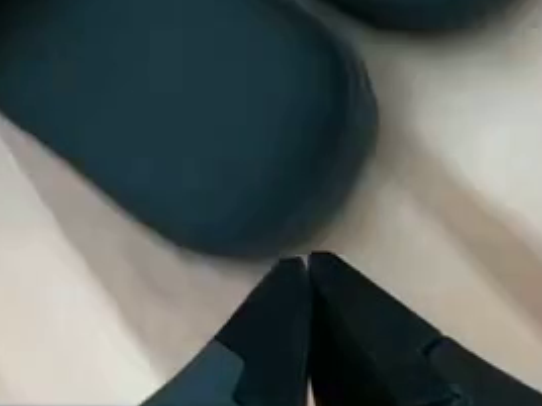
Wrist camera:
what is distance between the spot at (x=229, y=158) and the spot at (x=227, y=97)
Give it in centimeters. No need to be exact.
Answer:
About 2 cm.
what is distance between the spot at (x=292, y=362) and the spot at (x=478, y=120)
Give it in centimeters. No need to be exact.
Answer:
About 14 cm.
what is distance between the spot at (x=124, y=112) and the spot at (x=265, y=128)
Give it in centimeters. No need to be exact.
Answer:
About 5 cm.
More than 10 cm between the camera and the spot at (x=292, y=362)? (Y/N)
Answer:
N.
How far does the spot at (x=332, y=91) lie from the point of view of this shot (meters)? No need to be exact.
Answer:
About 0.18 m.
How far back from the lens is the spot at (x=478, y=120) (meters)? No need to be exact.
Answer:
About 0.19 m.
